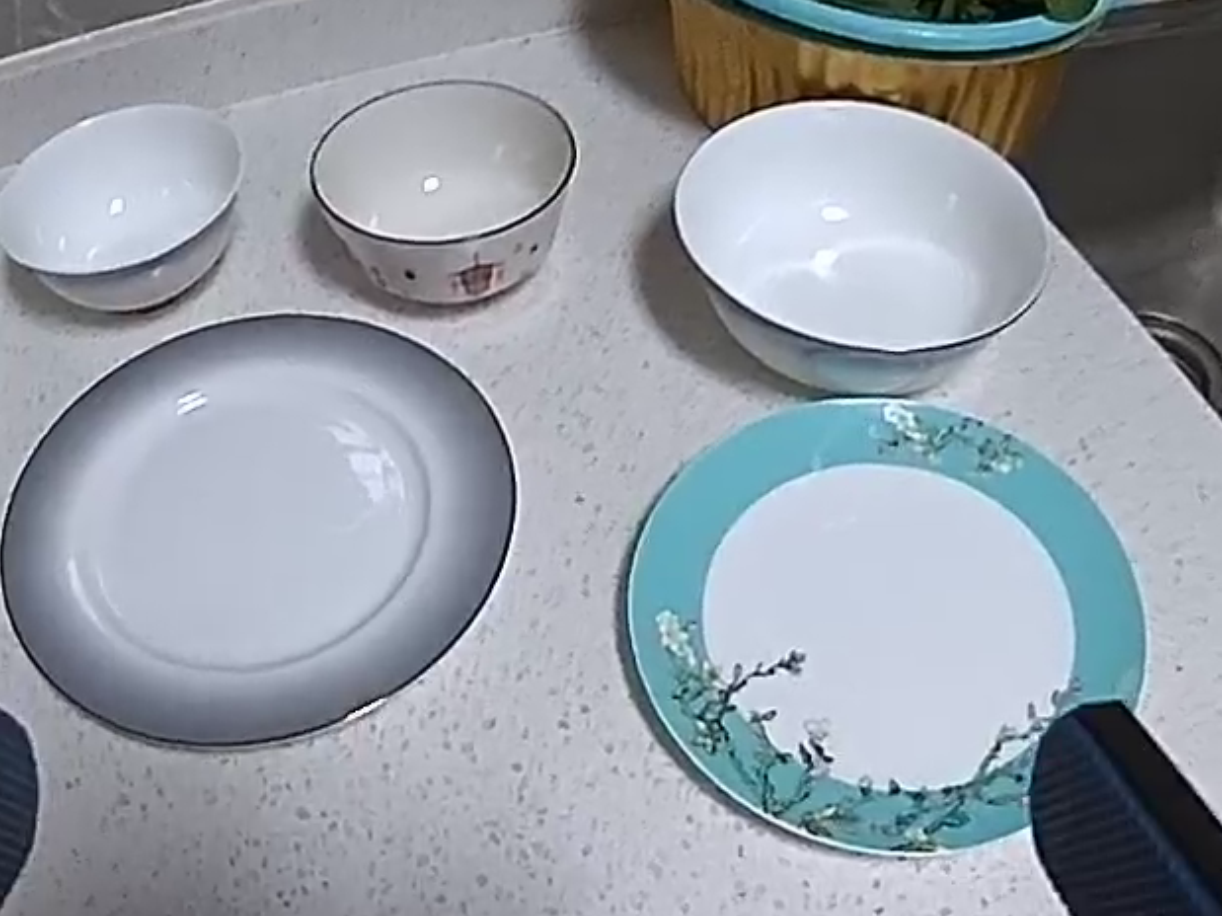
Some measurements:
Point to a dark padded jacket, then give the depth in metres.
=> No dark padded jacket in view.
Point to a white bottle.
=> Not visible.
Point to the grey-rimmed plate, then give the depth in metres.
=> <255, 530>, 0.465 m
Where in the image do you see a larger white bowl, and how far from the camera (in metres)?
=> <857, 237>, 0.571 m
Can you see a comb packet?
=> No.
